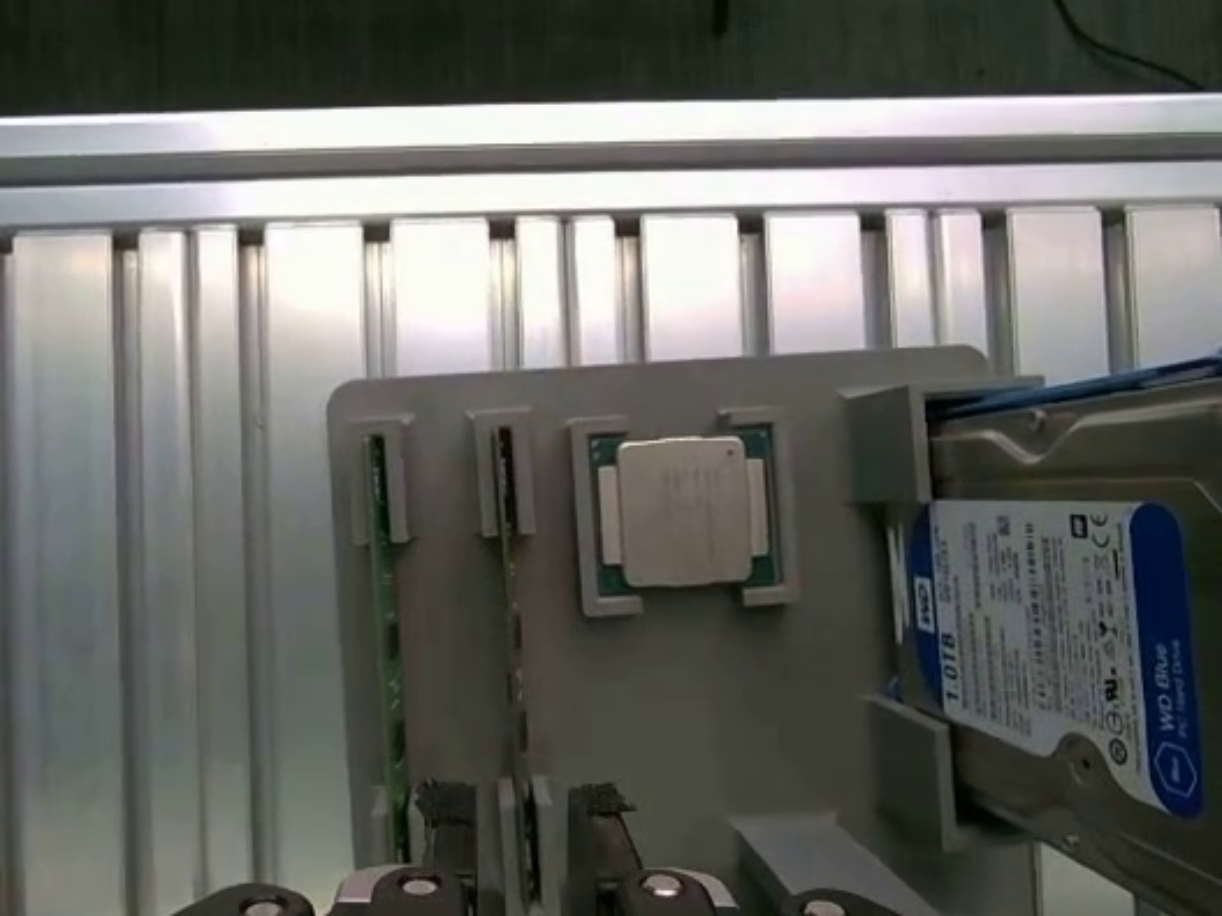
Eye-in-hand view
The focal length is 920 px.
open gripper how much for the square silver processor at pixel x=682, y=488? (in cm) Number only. 3.8
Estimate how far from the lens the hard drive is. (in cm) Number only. 19.5
